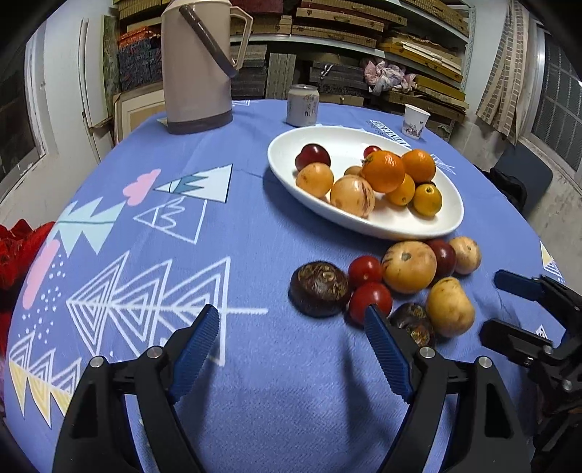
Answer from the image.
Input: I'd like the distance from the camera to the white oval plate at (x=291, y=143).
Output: 0.289 m.
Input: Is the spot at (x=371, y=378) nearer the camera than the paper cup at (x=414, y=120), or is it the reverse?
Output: The spot at (x=371, y=378).
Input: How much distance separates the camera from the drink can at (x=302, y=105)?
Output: 0.382 m.
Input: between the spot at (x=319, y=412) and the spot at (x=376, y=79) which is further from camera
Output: The spot at (x=376, y=79).
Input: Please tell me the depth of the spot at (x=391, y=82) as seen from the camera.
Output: 1.022 m.
